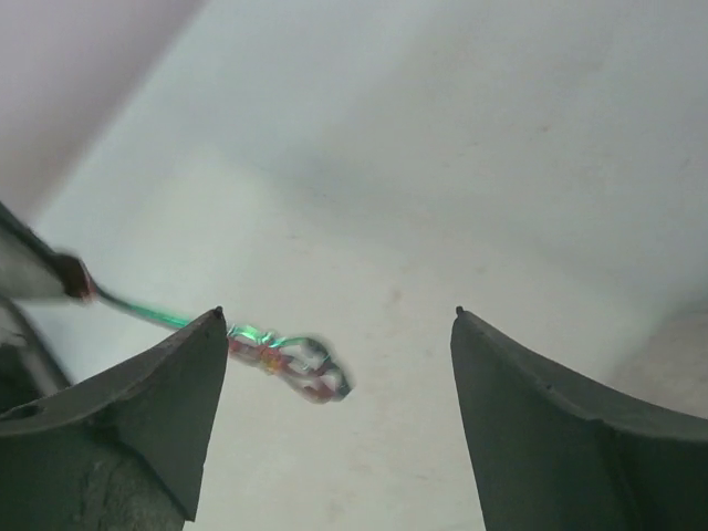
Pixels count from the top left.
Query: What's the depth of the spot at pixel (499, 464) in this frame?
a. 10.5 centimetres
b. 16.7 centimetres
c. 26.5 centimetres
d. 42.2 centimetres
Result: a
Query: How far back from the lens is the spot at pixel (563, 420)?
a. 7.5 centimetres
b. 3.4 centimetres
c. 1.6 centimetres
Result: a
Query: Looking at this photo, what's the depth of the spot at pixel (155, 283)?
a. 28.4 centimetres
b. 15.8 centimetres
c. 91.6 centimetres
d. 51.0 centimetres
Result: d
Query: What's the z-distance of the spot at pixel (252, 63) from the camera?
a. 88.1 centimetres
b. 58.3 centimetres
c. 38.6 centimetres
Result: b
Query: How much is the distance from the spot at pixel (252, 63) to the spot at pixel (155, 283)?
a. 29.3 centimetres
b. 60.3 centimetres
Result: a
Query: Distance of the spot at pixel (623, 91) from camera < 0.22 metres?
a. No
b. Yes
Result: a
